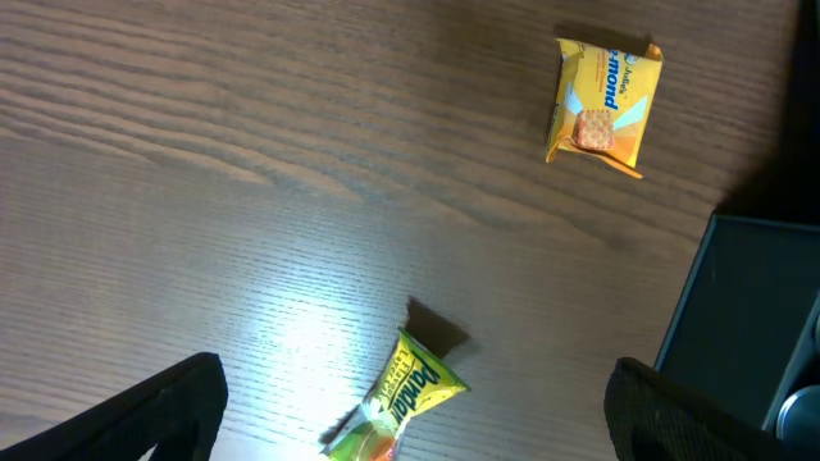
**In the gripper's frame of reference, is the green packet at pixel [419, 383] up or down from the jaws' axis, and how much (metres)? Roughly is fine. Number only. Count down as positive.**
0.12

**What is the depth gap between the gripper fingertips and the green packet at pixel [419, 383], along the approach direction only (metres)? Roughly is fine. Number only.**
0.11

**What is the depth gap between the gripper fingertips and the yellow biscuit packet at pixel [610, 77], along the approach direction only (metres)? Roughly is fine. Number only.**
0.17

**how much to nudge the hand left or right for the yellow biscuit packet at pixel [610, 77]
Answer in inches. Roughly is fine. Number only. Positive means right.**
4

